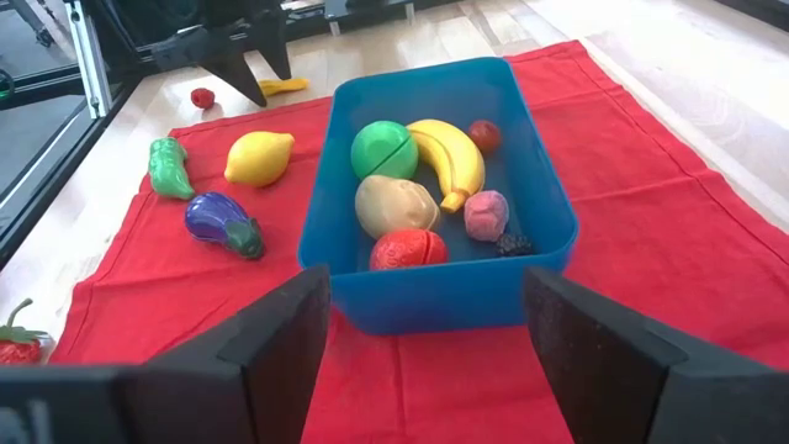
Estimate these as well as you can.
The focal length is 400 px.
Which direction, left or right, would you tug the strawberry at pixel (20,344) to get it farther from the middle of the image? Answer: left
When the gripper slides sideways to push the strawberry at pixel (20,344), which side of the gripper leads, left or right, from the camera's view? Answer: left
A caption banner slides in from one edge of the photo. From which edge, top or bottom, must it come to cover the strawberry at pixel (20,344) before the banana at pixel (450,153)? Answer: bottom
